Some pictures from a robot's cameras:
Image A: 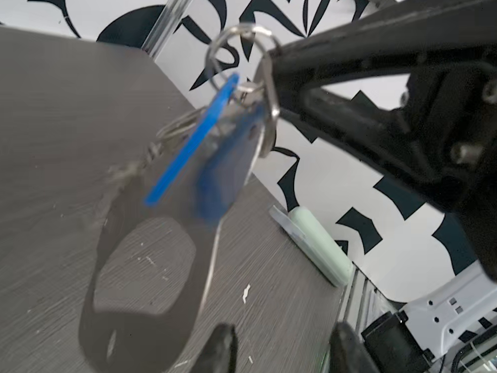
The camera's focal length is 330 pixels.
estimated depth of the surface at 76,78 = 59.6 cm
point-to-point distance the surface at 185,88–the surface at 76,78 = 32.7 cm
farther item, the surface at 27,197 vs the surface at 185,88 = the surface at 185,88
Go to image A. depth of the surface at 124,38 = 80.8 cm
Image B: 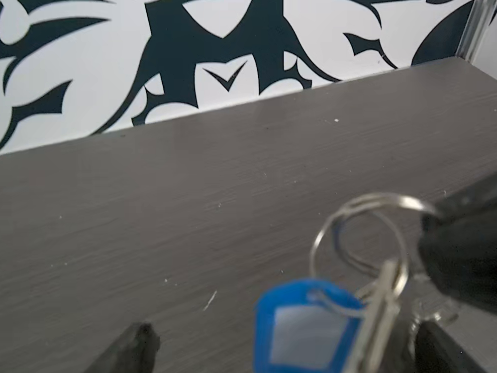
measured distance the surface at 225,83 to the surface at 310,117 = 17.4 cm
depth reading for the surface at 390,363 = 6.8 cm
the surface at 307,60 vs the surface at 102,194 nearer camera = the surface at 102,194
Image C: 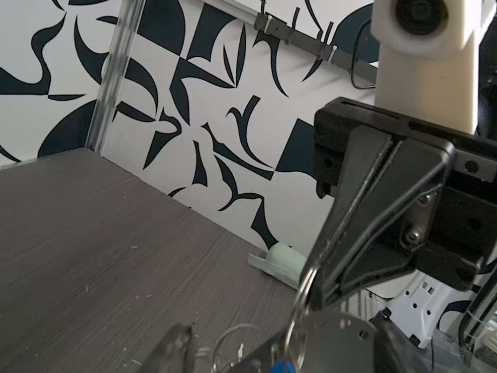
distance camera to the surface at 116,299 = 53.9 cm
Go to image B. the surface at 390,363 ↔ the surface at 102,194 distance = 48.2 cm
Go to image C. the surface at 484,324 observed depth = 72.2 cm
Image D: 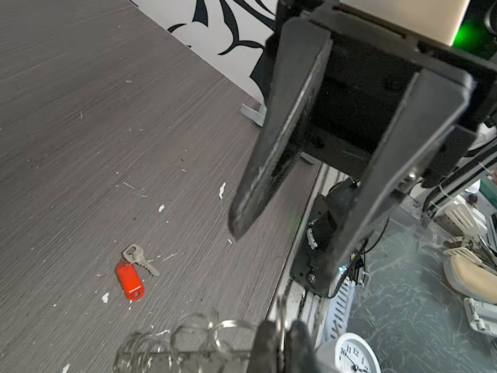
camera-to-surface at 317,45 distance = 12.0 cm
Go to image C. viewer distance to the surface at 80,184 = 75.7 cm
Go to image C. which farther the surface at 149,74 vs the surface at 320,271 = the surface at 149,74
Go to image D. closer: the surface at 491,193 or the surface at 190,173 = the surface at 190,173
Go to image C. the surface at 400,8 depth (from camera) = 11.5 cm
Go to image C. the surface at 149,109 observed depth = 88.1 cm
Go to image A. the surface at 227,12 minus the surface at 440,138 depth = 68.8 cm
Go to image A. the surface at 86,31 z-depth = 72.1 cm
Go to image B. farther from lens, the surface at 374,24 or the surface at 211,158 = the surface at 374,24
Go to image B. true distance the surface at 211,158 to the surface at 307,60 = 28.9 cm
